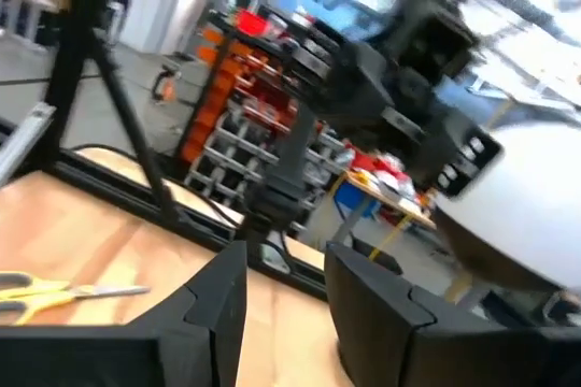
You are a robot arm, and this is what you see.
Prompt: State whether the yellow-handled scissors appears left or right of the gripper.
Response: left

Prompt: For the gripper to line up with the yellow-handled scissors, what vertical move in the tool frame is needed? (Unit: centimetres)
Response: 14.8 cm down

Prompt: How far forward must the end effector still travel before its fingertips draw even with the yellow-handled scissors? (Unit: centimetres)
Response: approx. 17.7 cm

